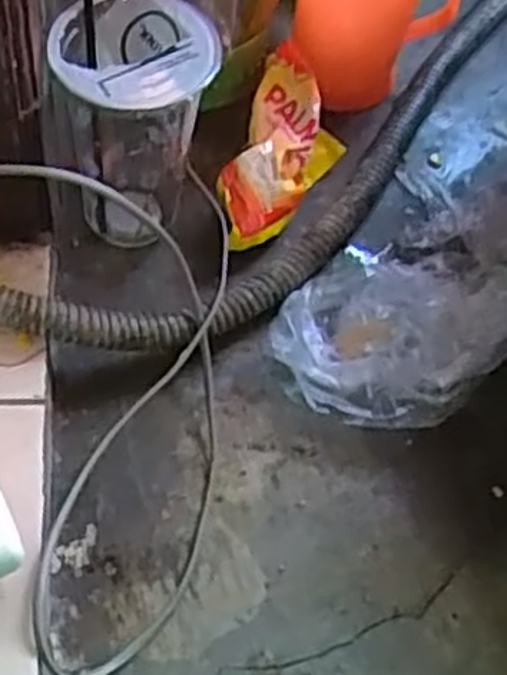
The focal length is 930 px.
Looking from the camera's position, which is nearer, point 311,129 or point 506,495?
point 506,495

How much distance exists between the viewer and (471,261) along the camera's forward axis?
0.609 meters

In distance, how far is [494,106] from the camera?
68.7 cm

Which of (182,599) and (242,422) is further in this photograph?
(242,422)

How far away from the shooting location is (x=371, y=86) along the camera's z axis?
0.663 metres

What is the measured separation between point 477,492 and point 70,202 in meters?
0.300

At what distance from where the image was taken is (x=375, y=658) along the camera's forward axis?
19.75 inches

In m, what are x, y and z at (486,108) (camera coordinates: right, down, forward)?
(0.164, -0.165, 0.685)

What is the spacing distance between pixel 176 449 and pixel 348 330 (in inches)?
4.96

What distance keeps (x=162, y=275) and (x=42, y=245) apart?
8.1 cm

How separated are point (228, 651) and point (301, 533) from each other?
75 mm

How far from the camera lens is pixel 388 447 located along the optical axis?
0.555 meters

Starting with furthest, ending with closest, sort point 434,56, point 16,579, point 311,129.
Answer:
point 434,56 → point 311,129 → point 16,579

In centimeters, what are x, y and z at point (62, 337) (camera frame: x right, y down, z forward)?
(-10.8, 0.0, 51.6)

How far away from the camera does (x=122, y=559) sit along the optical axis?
50.4 centimetres

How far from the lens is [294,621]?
50.2 cm

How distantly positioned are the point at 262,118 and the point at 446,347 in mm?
191

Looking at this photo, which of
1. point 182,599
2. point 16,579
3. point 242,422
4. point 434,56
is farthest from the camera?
point 434,56

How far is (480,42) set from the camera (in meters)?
0.706

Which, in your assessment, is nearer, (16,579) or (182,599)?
(16,579)

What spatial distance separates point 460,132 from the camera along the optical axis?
2.205 ft

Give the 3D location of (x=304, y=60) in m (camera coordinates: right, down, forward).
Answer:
(0.033, -0.184, 0.616)

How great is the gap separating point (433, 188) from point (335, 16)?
0.443 ft
